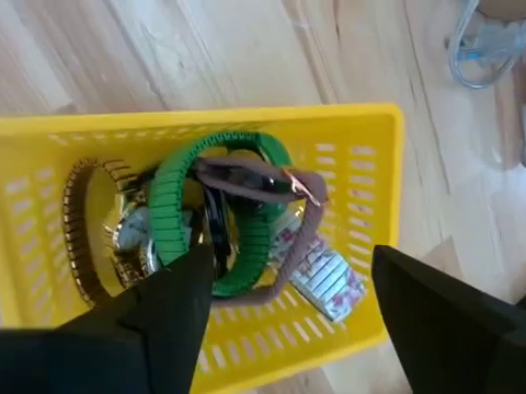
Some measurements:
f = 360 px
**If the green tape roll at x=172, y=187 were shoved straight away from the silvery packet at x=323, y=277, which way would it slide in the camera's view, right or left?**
left

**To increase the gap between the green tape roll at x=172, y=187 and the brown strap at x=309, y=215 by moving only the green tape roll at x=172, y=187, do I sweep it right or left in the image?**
left

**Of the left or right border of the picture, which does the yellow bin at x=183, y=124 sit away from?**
right

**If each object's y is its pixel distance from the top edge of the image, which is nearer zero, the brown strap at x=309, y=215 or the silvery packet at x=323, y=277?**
the brown strap

